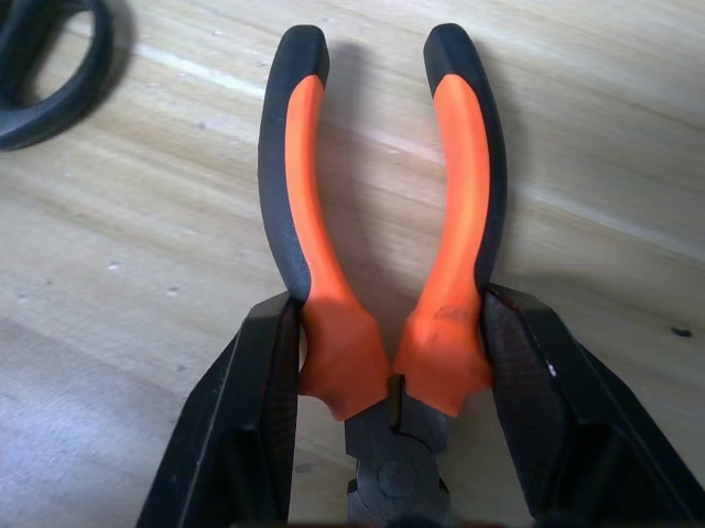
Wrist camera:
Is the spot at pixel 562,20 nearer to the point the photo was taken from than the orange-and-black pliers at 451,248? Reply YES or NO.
NO
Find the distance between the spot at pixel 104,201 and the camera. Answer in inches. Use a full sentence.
The range from the camera to the spot at pixel 104,201 is 4.5 in.
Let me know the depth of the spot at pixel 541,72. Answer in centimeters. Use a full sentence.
In this image, the depth of the spot at pixel 541,72 is roughly 12.5 cm.
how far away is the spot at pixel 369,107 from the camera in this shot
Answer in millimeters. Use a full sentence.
The distance between the lens and the spot at pixel 369,107 is 122 mm.
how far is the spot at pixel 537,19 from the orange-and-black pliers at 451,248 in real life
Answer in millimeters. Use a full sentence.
Measured point to point, the orange-and-black pliers at 451,248 and the spot at pixel 537,19 are 86 mm apart.
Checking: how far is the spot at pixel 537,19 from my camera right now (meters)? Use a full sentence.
The estimated depth of the spot at pixel 537,19 from the camera is 0.129 m.
